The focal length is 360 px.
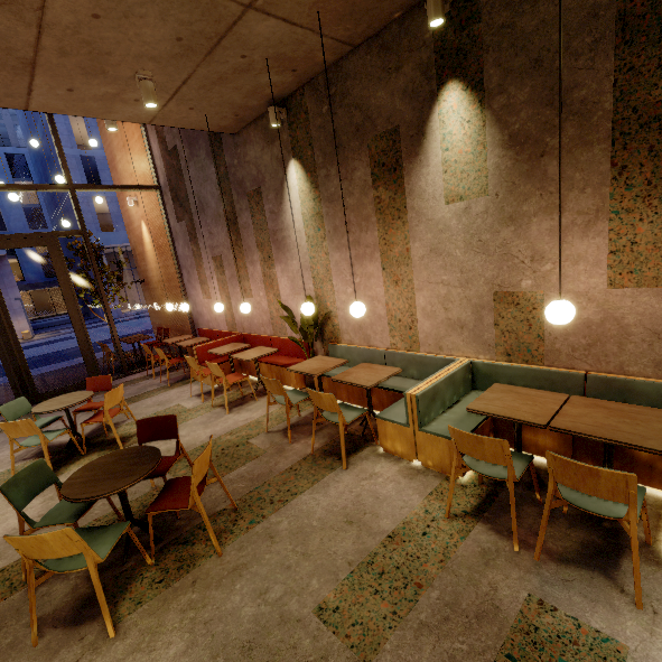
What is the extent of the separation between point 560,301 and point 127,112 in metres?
5.93

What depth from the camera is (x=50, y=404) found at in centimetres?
510

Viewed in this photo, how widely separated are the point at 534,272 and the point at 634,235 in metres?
0.80

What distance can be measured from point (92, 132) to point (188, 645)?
3610 cm

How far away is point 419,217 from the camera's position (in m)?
4.38

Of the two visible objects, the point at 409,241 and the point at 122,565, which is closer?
the point at 122,565

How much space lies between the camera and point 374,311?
5.27 m

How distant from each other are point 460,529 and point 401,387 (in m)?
2.06

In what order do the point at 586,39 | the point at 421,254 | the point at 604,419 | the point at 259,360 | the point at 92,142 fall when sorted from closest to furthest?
the point at 604,419
the point at 586,39
the point at 421,254
the point at 259,360
the point at 92,142

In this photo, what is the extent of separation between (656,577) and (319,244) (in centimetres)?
508

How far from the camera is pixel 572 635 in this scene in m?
1.99

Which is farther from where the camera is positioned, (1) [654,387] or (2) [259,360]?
(2) [259,360]

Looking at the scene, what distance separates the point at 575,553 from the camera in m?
2.48

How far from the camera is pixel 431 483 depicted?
342 centimetres

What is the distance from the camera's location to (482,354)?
4.23 metres

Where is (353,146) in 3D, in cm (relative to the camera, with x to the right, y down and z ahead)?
(29, -244, 481)

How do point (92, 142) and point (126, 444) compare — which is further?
point (92, 142)

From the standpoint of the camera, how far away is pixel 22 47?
3.49 m

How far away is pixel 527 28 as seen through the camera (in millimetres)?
3206

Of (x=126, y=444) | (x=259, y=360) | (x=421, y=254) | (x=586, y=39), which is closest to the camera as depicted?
(x=586, y=39)

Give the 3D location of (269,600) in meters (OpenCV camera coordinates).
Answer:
(-0.43, 1.89, 2.45)

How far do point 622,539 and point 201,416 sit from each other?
17.7 feet

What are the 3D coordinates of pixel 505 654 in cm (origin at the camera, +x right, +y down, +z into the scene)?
(96, 179, 194)
